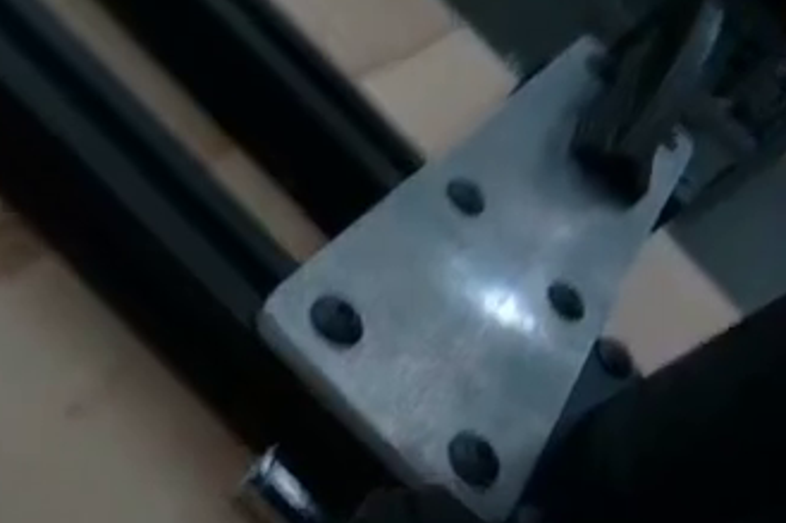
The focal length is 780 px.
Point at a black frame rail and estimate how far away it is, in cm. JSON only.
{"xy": [25, 101], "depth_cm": 11.4}
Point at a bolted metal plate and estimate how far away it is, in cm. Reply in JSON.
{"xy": [464, 359], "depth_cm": 12.9}
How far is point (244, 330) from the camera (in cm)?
11.5
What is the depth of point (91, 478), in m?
0.108
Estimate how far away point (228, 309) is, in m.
0.115
